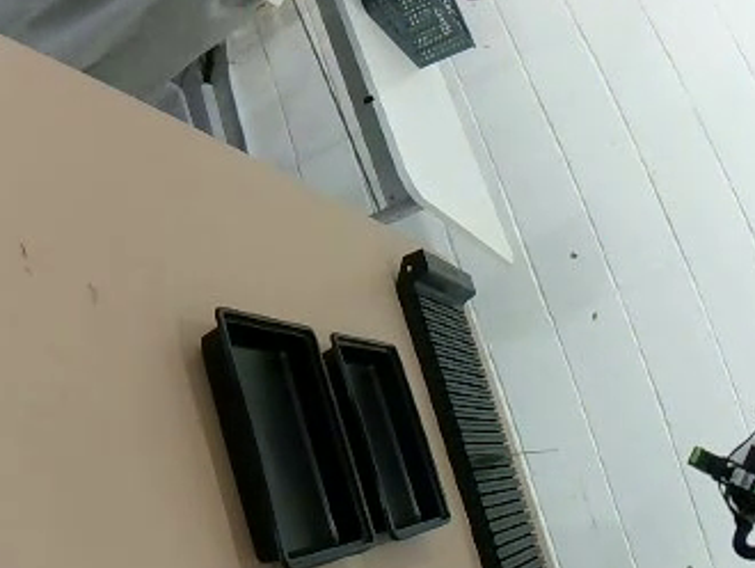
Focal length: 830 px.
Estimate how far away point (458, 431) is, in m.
0.946
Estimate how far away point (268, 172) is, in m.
0.779
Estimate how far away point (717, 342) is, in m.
1.899
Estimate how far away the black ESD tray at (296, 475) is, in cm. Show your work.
Actual span ≈ 18.9 cm
Opposite edges: (251, 315), (320, 564)
Span in pixels = √((320 - 251)² + (564 - 315)²) = 258 px
Depth = focal length × actual span / span in pixels = 830 × 18.9 / 258 = 60.8 cm
